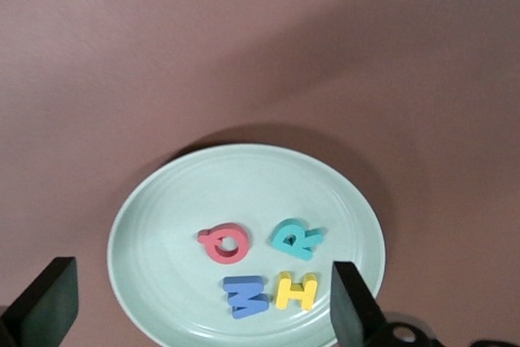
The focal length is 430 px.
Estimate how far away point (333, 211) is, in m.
0.32
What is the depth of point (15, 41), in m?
0.28
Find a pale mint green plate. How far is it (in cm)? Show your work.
Location: (252, 186)
Edge pixels: (109, 245), (384, 267)
Size in pixels = sqrt((384 - 109)**2 + (267 - 245)**2) = 276 px
Real size ~ 19.6 cm
Depth = focal length * real size / size in pixels = 430 * 19.6 / 276 = 30.5 cm
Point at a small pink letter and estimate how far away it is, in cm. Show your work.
Location: (210, 237)
Edge pixels: (206, 250), (247, 237)
Size in pixels = sqrt((247 - 206)**2 + (250 - 237)**2) = 43 px
Real size ~ 3.3 cm
Depth = focal length * real size / size in pixels = 430 * 3.3 / 43 = 33.0 cm
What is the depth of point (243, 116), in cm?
29.5
